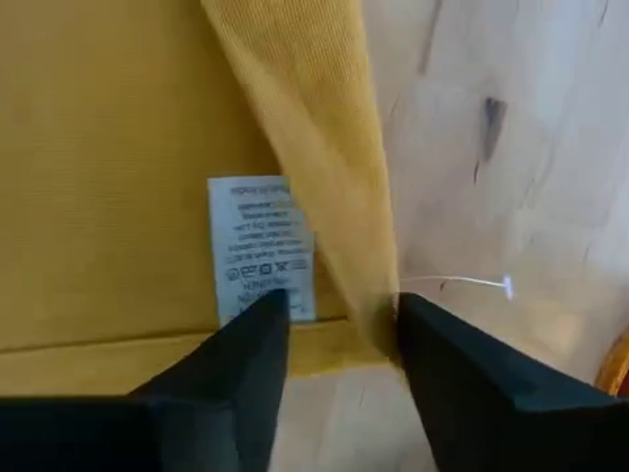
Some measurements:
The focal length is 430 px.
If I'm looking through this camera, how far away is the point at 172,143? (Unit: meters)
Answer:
about 0.093 m
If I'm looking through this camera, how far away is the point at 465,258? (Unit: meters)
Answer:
about 0.126 m
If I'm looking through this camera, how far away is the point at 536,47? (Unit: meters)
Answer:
about 0.120 m
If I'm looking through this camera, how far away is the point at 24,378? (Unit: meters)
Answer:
about 0.091 m
